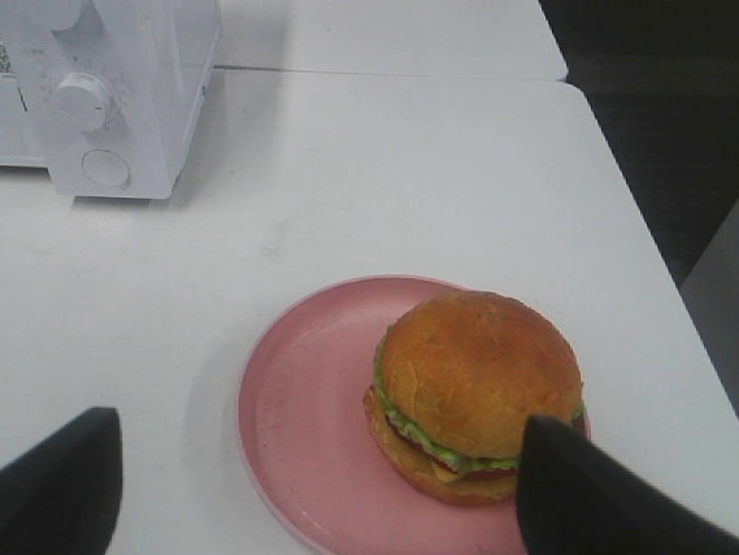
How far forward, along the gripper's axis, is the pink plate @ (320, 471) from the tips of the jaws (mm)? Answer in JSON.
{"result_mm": 211}
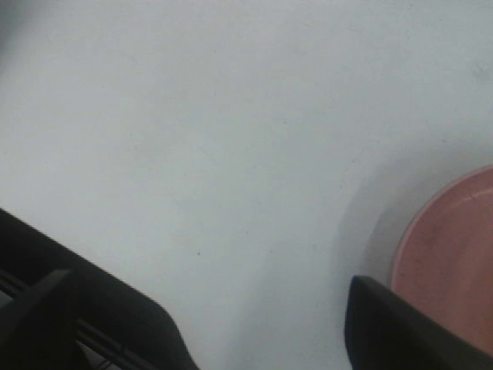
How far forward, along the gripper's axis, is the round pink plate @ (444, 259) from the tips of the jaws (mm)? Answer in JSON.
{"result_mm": 154}
